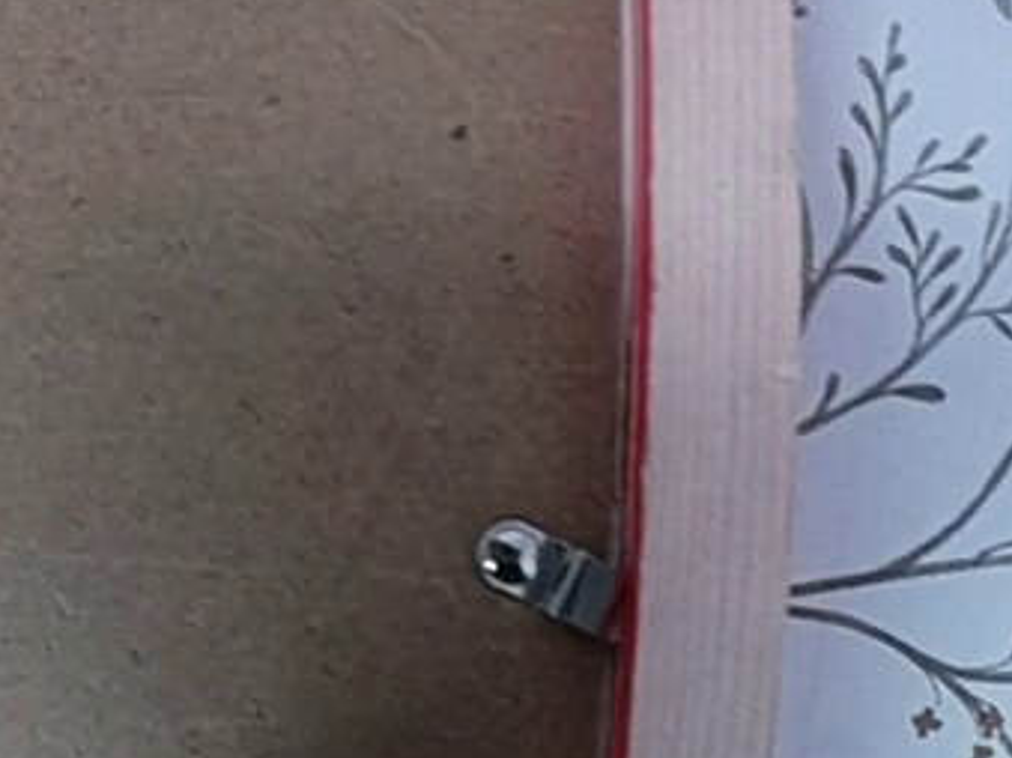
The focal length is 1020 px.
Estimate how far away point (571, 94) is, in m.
0.106
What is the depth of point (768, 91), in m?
0.099
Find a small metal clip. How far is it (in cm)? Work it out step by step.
Pixel: (526, 565)
Opposite edges: (479, 540), (610, 605)
Apparent span = sqrt((610 - 479)^2 + (605 - 540)^2) = 146 px
Actual span ≈ 1.6 cm
Depth = focal length * actual span / apparent span = 1020 * 1.6 / 146 = 11.2 cm
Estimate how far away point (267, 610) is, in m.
0.109
